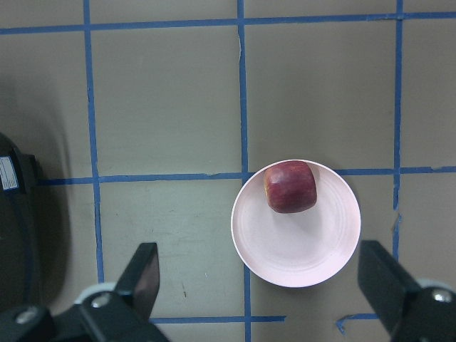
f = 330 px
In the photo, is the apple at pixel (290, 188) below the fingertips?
No

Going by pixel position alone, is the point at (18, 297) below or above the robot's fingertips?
Below

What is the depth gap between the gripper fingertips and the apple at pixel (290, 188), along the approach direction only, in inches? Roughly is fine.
11 in

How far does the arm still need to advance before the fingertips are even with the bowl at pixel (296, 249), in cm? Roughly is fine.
35 cm

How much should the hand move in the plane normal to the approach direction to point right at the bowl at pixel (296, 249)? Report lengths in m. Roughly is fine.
Right by 0.08 m, down by 0.16 m

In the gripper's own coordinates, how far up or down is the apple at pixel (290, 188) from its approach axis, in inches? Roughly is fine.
Down by 2 in

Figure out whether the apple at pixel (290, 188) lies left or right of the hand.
Right

